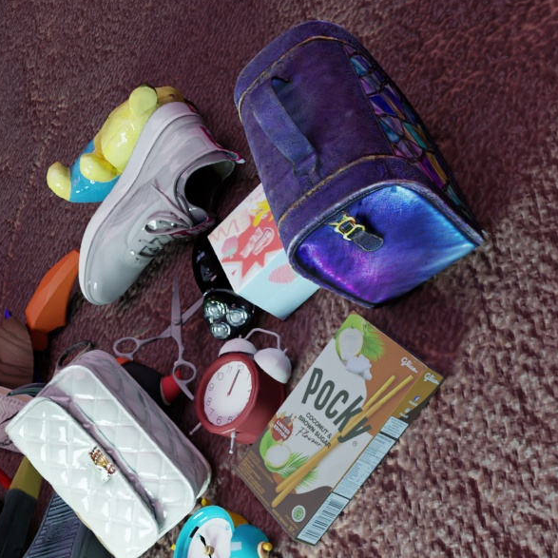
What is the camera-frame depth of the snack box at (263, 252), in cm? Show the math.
Opposite edges: (233, 210), (291, 314)
Real size across the line of sight ≈ 11.9 cm
Size in pixels = √((291 − 233)² + (314 − 210)²) = 119 px
Focal length ≈ 870 px
Depth = focal length × real size ÷ size in pixels = 870 × 11.9 ÷ 119 = 87.0 cm
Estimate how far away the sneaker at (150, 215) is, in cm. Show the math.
Opposite edges: (198, 111), (88, 302)
Real size across the line of sight ≈ 25.9 cm
Size in pixels = √((198 − 88)² + (302 − 111)²) = 220 px
Depth = focal length × real size ÷ size in pixels = 870 × 25.9 ÷ 220 = 102.4 cm
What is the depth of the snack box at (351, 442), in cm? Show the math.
Opposite edges: (398, 343), (270, 513)
Real size across the line of sight ≈ 18.9 cm
Size in pixels = √((398 − 270)² + (513 − 343)²) = 213 px
Depth = focal length × real size ÷ size in pixels = 870 × 18.9 ÷ 213 = 77.2 cm
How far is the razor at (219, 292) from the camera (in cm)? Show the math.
Opposite edges: (193, 243), (252, 326)
Real size across the line of sight ≈ 10.9 cm
Size in pixels = √((252 − 193)² + (326 − 243)²) = 102 px
Depth = focal length × real size ÷ size in pixels = 870 × 10.9 ÷ 102 = 93.0 cm
